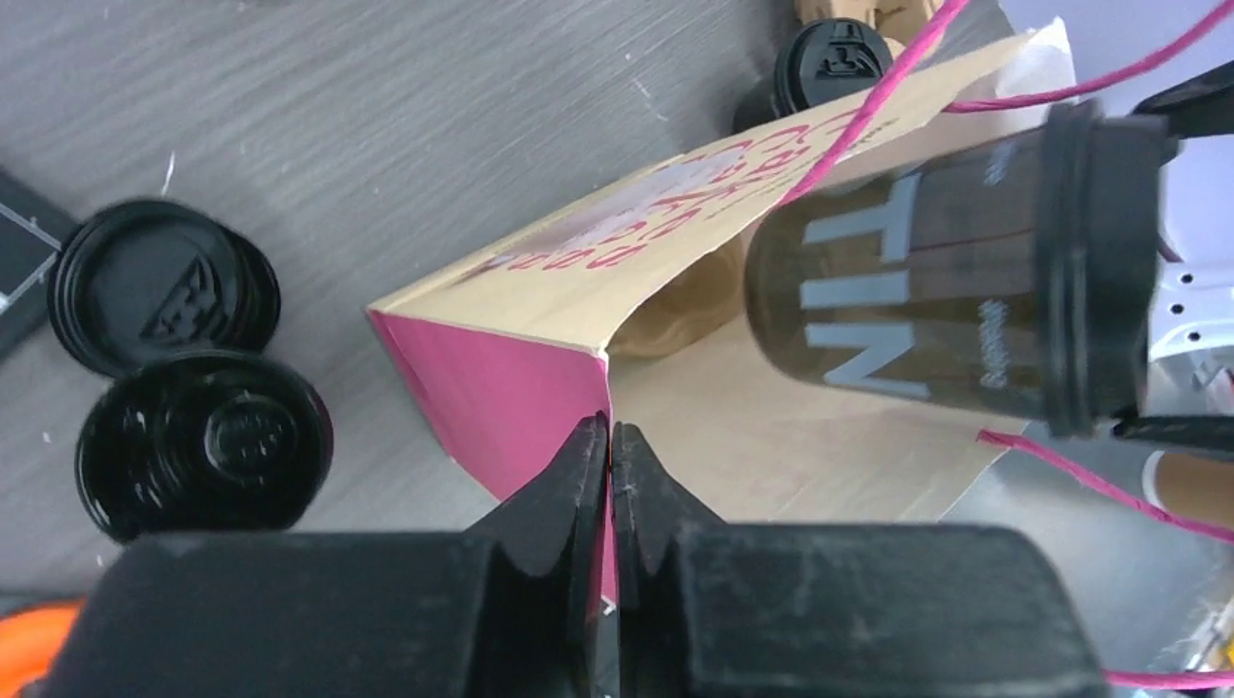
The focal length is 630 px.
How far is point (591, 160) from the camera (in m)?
0.452
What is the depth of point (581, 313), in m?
0.157
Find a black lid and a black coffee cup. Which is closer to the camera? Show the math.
Black lid: pixel (165, 287), depth ≈ 31.9 cm
Black coffee cup: pixel (949, 287), depth ≈ 15.5 cm
Compare the depths: 15.5 < 31.9
Closer: black coffee cup
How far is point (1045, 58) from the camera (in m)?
0.216
